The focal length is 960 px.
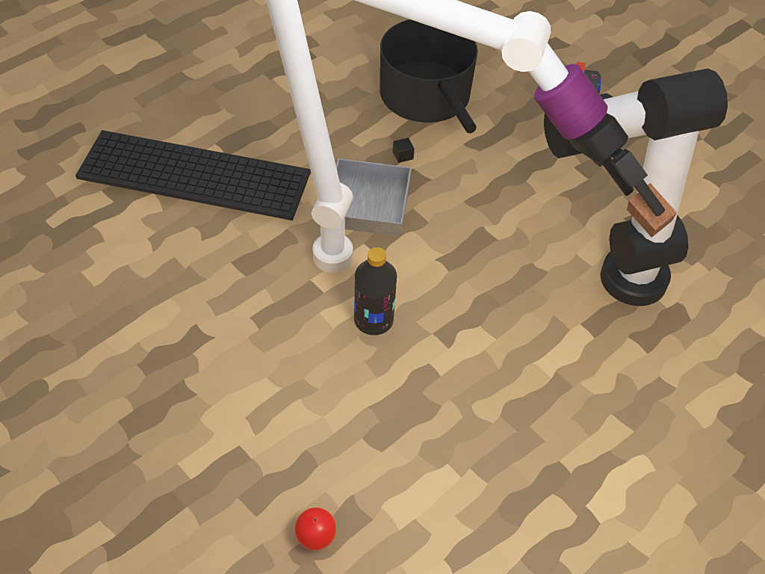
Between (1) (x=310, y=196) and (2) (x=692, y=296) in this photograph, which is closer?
(2) (x=692, y=296)

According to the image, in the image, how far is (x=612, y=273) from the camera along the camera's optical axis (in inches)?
67.61

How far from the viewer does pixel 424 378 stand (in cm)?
160.9

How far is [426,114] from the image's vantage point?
6.469 feet

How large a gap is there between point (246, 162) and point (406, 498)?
2.494 feet

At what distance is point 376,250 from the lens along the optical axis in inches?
60.80

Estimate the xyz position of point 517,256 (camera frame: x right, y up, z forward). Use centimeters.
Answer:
(25.1, 5.6, 177.8)

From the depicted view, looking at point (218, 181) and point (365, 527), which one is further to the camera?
point (218, 181)

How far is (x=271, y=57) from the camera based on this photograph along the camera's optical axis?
2.098 meters

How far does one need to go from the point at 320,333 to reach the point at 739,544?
2.453 feet

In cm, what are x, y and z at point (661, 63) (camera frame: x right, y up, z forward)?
(62.2, 49.7, 213.2)

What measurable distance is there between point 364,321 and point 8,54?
1.056 metres

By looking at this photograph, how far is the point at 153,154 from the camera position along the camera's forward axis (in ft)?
6.173

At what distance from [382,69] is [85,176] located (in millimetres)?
629

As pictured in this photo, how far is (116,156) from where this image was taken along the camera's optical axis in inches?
73.79

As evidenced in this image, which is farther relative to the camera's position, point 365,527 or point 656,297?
point 656,297

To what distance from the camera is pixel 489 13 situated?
1.289 m

